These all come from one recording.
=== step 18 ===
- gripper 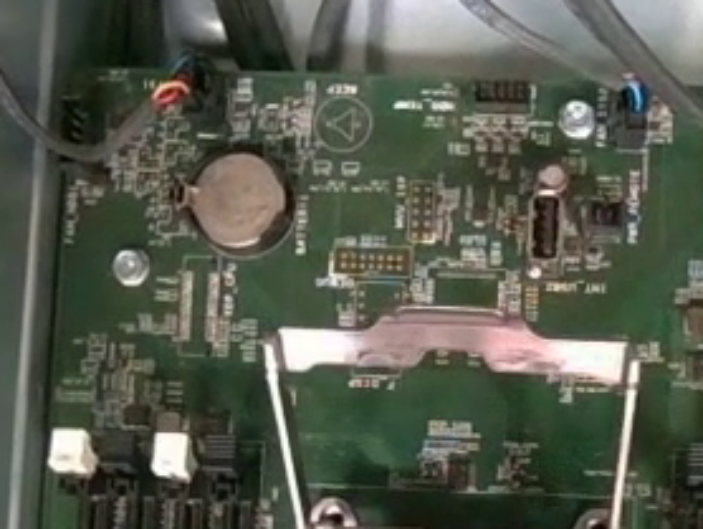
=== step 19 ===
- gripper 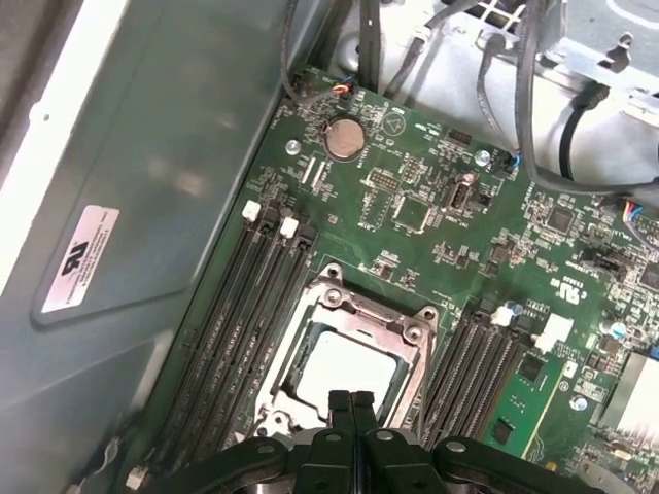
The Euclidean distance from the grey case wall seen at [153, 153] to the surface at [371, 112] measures 5.1 inches.
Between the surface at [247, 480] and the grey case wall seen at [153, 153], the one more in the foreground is the surface at [247, 480].
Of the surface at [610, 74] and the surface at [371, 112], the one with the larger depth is the surface at [371, 112].
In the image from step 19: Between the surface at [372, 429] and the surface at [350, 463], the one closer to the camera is the surface at [350, 463].
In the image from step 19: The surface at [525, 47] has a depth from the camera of 6.0 inches.
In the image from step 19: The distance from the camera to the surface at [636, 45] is 5.3 inches.
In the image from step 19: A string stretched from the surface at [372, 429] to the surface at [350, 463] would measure 1.1 inches.
